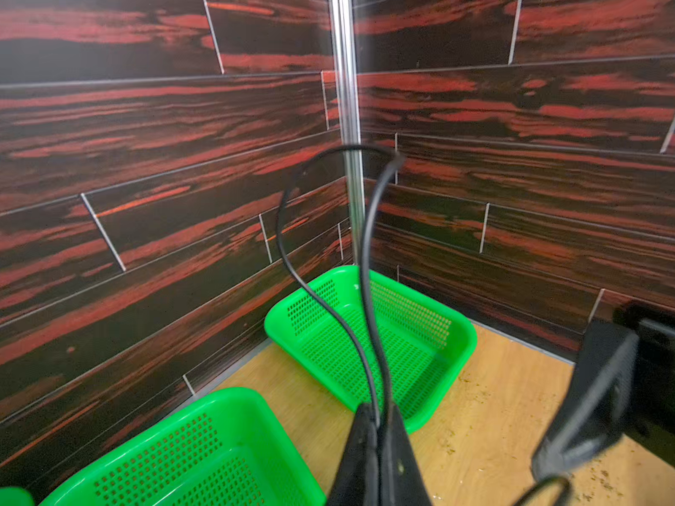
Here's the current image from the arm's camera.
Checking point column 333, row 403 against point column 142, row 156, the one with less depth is point column 142, row 156.
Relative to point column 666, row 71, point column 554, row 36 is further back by 2.5 inches.
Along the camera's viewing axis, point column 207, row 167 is 19.3 inches out.
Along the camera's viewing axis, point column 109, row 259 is 17.1 inches out.
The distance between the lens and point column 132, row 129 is 16.2 inches.
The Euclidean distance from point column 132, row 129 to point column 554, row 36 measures 23.4 inches.
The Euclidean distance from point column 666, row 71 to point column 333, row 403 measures 26.1 inches.
